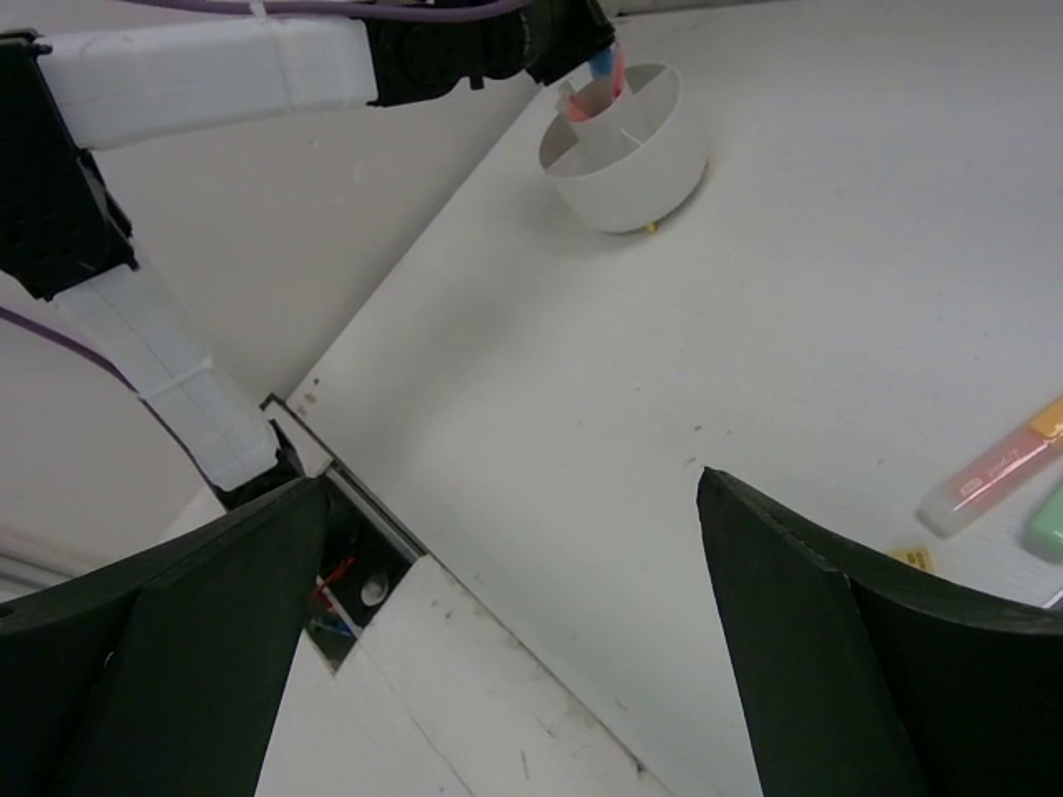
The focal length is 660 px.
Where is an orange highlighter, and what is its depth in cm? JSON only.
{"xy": [1027, 449], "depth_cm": 36.4}
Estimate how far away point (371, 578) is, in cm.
59.3
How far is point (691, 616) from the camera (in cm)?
42.5
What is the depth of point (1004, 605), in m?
0.074
